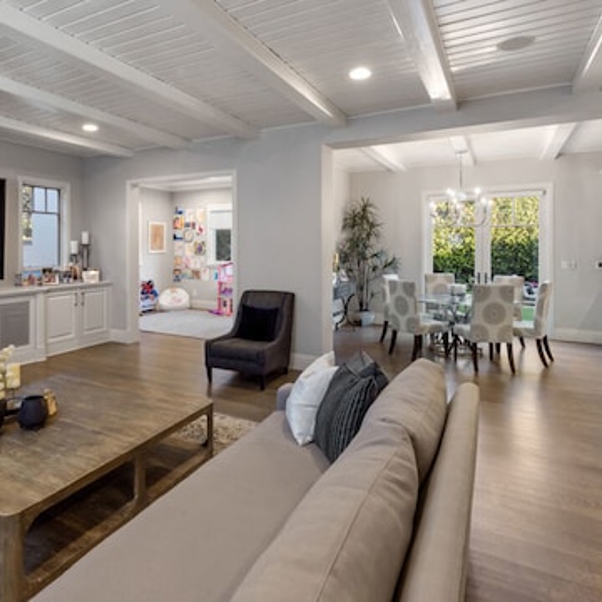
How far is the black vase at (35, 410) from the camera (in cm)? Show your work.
Opposite edges: (33, 394), (33, 430)
True size: about 18.1 cm
Apparent size = 430 - 394 = 36 px
Focal length: about 460 px
Distance from the camera = focal length * true size / apparent size = 460 * 18.1 / 36 = 231.3 cm
